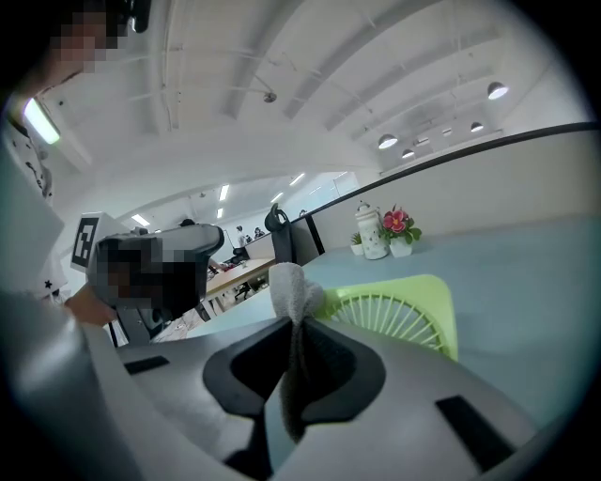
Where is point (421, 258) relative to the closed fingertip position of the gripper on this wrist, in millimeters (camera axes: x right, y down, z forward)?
(326, -16, 201)

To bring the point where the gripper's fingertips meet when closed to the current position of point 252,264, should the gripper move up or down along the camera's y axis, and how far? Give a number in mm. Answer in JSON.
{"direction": "down", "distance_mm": 166}

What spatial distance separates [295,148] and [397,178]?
3179mm

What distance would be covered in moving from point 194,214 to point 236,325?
539.2 centimetres

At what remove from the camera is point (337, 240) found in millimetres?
756

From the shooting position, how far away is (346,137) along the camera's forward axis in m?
4.023

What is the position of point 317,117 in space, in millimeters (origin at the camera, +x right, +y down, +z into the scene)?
(447, -3390, 2992)

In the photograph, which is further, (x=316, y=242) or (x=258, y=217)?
(x=258, y=217)

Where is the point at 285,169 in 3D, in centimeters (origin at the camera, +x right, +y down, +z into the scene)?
(-31.5, -156.6, 271.1)

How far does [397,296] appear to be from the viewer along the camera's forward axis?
9.3 cm

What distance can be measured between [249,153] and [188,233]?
9.472 ft

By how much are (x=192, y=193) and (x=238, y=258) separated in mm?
1326

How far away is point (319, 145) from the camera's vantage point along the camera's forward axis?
10.898 feet

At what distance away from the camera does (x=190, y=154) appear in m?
1.696

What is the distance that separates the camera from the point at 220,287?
1.016 m

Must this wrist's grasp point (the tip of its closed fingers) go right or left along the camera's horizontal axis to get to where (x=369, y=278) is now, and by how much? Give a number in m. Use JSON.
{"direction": "right", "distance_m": 0.188}

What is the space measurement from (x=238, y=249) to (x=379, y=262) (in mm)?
2316

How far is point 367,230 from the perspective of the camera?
0.418m

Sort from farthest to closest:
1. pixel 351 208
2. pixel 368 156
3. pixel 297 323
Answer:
pixel 368 156 > pixel 351 208 > pixel 297 323

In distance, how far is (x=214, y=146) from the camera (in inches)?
75.39

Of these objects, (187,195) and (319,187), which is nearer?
(187,195)

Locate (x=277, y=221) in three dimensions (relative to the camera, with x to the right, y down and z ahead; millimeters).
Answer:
(-154, -154, 902)

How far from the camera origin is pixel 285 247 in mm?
892

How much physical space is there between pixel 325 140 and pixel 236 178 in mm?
2915

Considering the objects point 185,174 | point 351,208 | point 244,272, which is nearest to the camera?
point 351,208

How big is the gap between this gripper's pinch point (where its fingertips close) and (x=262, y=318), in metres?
0.300

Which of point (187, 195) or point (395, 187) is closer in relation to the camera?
point (395, 187)
